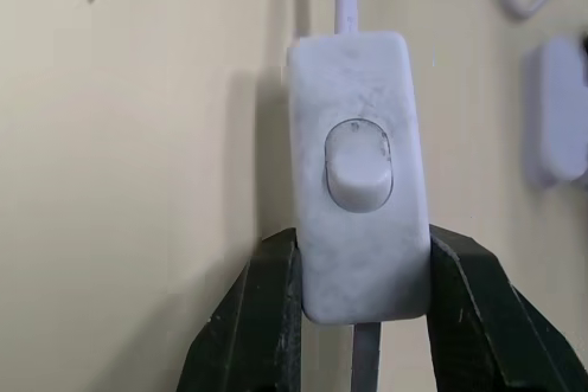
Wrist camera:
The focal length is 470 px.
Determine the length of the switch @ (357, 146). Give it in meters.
I make the switch @ (357, 146) about 0.02 meters.
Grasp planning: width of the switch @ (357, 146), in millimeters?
About 12 millimeters, judging by the image.
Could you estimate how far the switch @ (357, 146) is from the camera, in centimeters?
8 centimeters, roughly.
